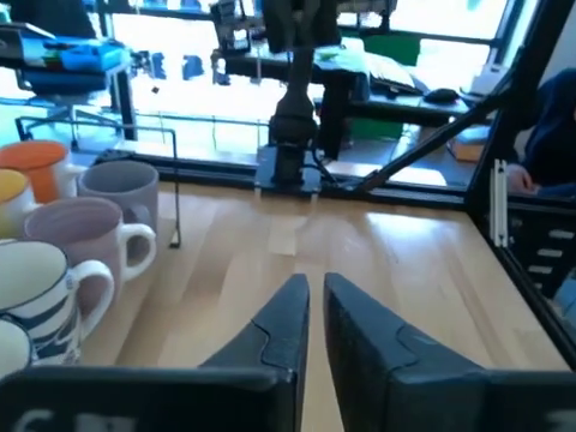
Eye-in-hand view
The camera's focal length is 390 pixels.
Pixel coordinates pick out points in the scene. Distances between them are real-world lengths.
The distance of the point at 306,209 from the point at 223,169 is about 20 centimetres.
The point at 269,75 appears at a camera distance of 111 centimetres.
Seen from the camera, of the point at 46,132 and the point at 306,209 the further one is the point at 46,132.
The point at 463,227 and the point at 451,47 sit about 305 centimetres from each other.
